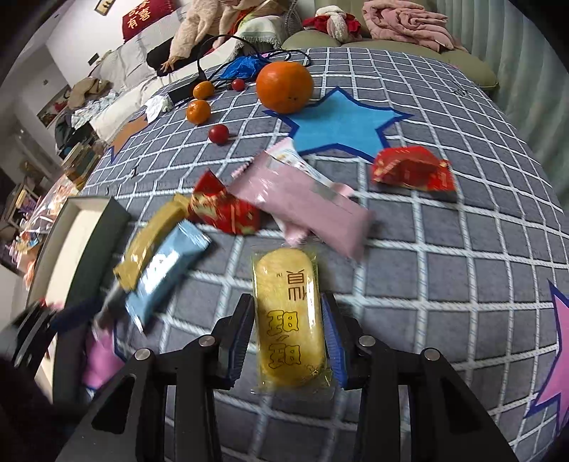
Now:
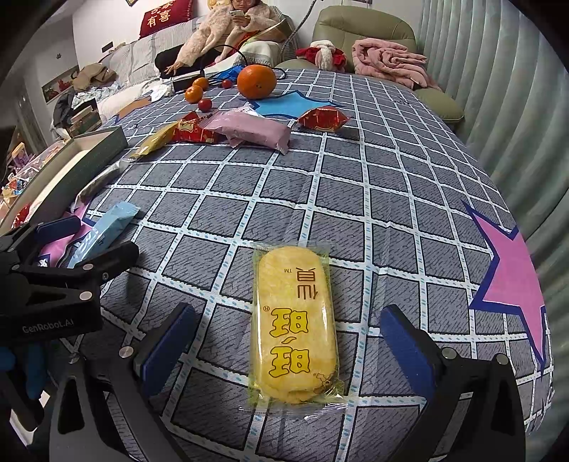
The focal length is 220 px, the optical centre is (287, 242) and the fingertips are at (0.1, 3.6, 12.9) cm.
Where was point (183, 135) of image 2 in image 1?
[204, 220]
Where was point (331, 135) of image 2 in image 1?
[424, 198]
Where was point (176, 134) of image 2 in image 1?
[192, 216]
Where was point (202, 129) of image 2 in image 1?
[232, 203]
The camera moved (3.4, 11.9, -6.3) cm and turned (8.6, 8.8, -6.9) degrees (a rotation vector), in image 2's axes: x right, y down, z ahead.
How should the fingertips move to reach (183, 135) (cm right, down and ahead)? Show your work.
Same point in image 1: (204, 220)
Lens distortion: too large to triangulate
Depth by eye: about 21.2 cm
Right of the camera: about -12.0 cm
Down from the camera: about -12.3 cm
Offset = (right, down, depth) - fingertips = (-12.0, -12.3, 21.2) - (0.1, 3.6, 12.9) = (-12.1, -15.9, 8.3) cm
Is that point where the fingertips would close? no
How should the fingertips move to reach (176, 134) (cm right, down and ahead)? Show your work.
Same point in image 1: (192, 216)
Lens distortion: too large to triangulate
Depth by eye: about 21.3 cm
Right of the camera: about -13.0 cm
Down from the camera: about -12.8 cm
Offset = (right, down, depth) - fingertips = (-13.0, -12.8, 21.3) - (0.1, 3.6, 12.9) = (-13.1, -16.4, 8.4) cm
Is that point where the fingertips would close? no
